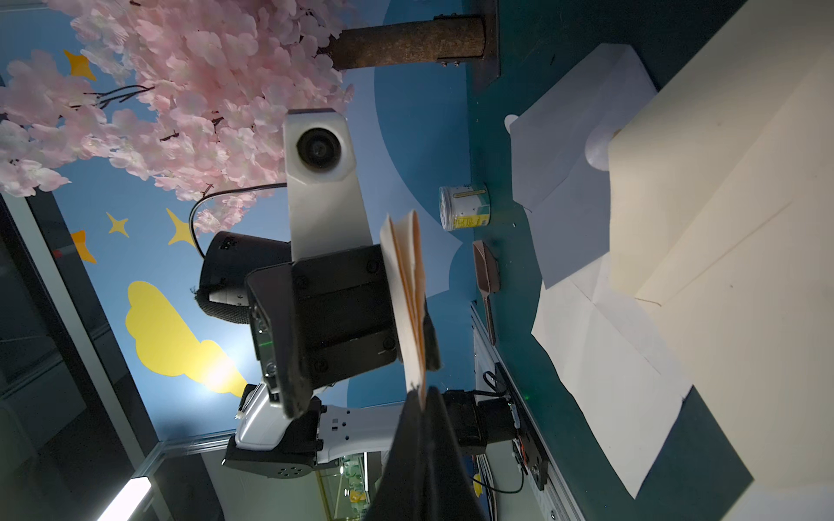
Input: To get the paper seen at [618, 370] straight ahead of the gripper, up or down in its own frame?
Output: To aim directly at the paper seen at [618, 370], the end effector must shift, in its own frame, down.
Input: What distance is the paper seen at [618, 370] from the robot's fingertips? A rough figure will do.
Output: The Euclidean distance from the gripper fingertips to the paper seen at [618, 370] is 24cm.
